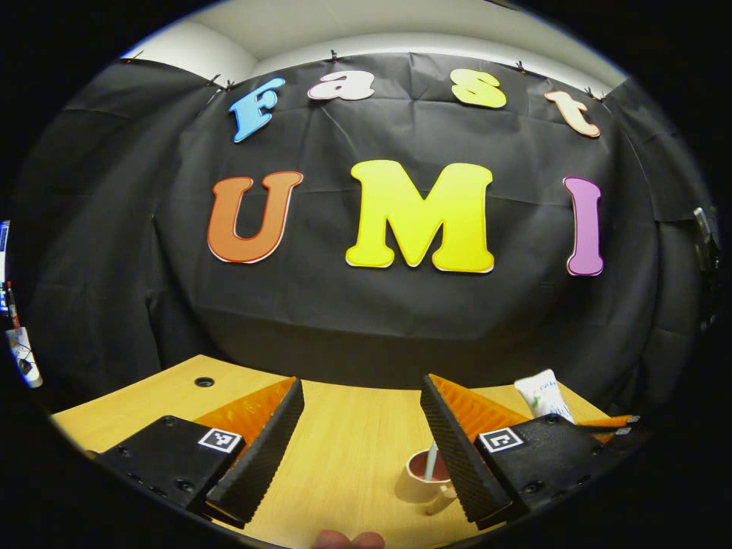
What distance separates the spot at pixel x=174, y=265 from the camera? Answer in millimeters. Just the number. 549
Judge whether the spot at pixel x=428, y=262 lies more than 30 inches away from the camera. No.
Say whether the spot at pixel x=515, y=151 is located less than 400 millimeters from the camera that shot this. No.
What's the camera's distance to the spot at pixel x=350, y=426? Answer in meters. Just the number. 0.370
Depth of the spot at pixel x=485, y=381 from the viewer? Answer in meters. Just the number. 0.509
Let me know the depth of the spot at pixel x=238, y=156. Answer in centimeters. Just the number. 59.6
